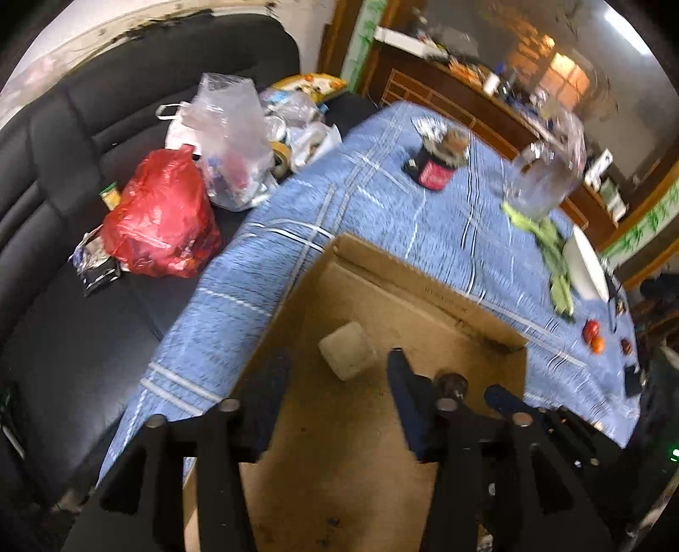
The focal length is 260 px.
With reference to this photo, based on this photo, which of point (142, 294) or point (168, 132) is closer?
point (142, 294)

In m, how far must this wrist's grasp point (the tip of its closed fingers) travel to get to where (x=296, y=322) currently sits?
0.063

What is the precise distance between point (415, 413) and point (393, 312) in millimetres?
142

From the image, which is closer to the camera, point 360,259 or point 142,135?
point 360,259

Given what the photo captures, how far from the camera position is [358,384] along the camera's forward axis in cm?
17.7

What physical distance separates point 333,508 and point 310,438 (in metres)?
0.056

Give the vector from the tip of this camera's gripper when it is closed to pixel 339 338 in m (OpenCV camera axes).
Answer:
(0.001, -0.003, 0.026)

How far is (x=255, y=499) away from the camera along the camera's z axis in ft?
0.396

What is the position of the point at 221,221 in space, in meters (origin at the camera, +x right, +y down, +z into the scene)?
(-0.288, -0.159, 0.582)

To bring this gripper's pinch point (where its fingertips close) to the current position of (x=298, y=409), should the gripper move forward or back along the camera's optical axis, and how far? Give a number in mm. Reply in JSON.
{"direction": "forward", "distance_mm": 28}

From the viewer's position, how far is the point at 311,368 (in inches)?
6.87

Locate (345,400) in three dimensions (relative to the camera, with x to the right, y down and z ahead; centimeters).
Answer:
(0.5, 7.9, 16.9)

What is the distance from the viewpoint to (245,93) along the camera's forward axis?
452 millimetres

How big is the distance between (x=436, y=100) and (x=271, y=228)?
927 millimetres

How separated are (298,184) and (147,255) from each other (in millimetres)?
384

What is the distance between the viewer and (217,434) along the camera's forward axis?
0.061 meters

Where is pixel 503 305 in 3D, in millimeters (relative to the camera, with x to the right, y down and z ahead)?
(165, 19, 224)

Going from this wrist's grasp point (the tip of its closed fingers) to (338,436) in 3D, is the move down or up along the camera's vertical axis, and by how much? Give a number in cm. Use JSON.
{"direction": "down", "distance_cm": 6.7}

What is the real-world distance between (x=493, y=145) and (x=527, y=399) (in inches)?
33.85

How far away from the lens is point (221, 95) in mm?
389

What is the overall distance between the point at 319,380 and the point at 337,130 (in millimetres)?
800

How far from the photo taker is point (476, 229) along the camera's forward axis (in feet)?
0.962

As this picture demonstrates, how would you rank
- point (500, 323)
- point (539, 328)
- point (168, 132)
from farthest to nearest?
point (168, 132)
point (539, 328)
point (500, 323)

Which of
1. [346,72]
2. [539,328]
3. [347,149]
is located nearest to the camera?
[539,328]

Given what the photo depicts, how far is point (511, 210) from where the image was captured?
1.112ft

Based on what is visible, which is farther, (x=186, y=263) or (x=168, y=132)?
(x=168, y=132)

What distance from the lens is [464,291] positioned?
221 millimetres
